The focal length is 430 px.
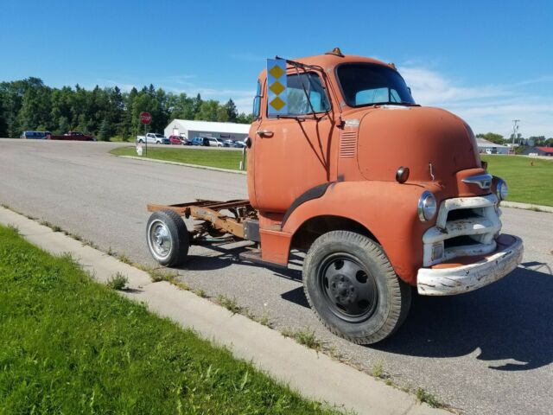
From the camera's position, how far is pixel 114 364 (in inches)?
120

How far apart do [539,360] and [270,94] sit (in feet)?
10.5

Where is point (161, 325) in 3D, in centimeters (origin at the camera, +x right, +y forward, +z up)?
(-101, 380, -103)

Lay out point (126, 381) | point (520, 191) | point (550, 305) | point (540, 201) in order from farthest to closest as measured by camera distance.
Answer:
point (520, 191), point (540, 201), point (550, 305), point (126, 381)

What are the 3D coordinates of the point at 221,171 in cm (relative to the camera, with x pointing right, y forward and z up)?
(-271, 2142, 177)

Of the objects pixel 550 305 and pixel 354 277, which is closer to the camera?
pixel 354 277

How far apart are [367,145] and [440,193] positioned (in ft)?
2.48

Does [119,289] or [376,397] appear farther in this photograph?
[119,289]

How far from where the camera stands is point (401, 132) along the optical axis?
3717 mm

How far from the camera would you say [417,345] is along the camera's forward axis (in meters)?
3.77

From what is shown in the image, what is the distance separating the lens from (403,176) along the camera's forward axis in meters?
3.55

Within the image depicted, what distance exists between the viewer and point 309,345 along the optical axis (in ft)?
12.1

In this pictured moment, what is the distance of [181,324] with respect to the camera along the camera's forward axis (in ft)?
13.2

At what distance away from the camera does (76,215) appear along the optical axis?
355 inches

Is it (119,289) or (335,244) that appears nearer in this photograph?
(335,244)

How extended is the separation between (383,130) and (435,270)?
51.3 inches

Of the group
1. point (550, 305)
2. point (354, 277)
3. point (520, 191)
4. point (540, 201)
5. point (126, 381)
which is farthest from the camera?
point (520, 191)

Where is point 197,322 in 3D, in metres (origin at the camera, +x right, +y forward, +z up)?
(-0.75, 4.11, -1.09)

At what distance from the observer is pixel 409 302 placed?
354 centimetres

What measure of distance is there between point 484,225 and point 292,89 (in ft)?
7.70

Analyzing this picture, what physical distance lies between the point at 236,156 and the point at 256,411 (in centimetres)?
3776

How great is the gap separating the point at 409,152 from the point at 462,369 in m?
1.79

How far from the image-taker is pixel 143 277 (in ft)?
17.4
